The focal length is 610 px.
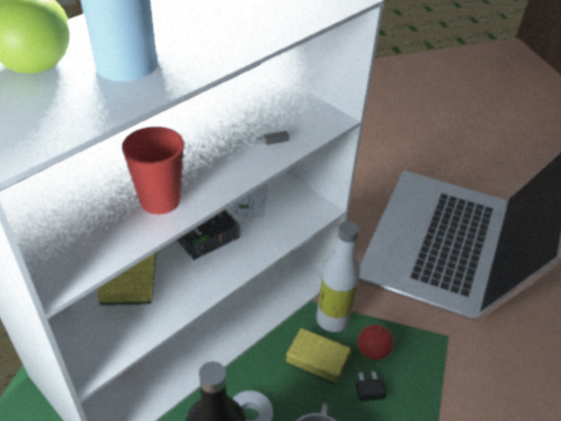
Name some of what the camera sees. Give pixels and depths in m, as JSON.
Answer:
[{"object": "sponge", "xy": [318, 356], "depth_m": 1.003}, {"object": "cup", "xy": [156, 176], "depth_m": 0.695}]

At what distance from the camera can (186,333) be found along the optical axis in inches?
41.40

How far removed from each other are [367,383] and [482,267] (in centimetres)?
36.5

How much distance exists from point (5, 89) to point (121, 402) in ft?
1.789

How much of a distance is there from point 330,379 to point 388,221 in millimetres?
400

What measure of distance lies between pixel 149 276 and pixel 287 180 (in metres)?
0.320

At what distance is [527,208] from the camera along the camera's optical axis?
119.1cm

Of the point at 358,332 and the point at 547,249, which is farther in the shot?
the point at 358,332

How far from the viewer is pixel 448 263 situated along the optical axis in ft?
3.910

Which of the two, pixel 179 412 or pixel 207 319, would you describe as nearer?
pixel 179 412

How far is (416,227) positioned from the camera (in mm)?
1261

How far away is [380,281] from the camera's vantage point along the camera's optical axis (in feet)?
3.783

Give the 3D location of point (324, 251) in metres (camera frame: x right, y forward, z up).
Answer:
(0.081, 1.130, -0.077)

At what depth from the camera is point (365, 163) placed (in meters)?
1.421

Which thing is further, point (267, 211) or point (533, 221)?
point (533, 221)

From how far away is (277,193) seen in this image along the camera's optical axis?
105.4cm

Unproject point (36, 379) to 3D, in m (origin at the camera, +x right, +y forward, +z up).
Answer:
(-0.379, 0.930, -0.262)

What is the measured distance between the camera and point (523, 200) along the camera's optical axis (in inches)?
48.63
